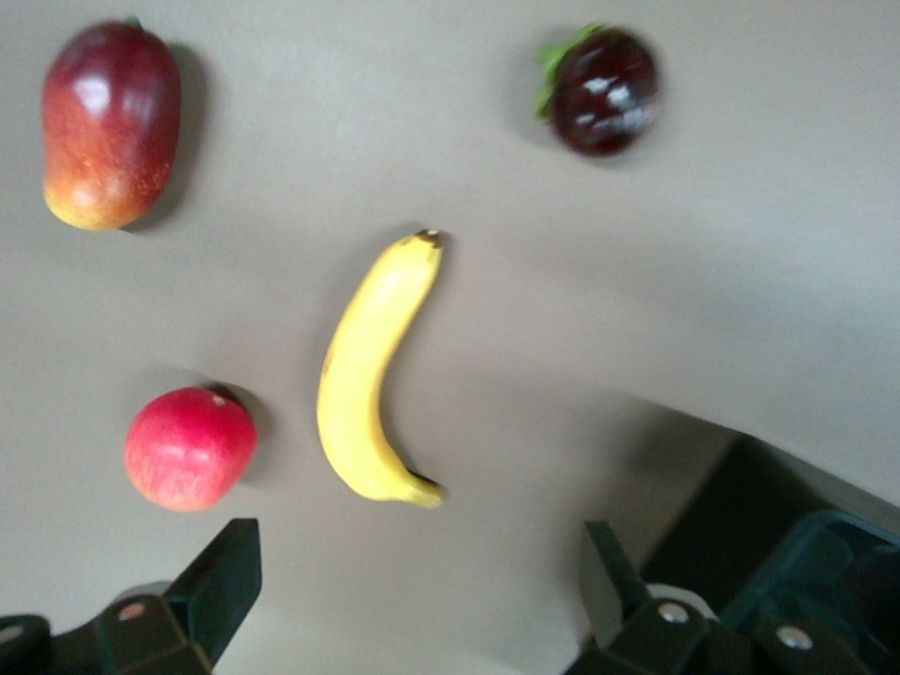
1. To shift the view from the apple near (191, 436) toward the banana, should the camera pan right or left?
Right.
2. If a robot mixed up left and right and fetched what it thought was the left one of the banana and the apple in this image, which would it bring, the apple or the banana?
The banana.
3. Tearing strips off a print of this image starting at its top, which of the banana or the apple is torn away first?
The banana.
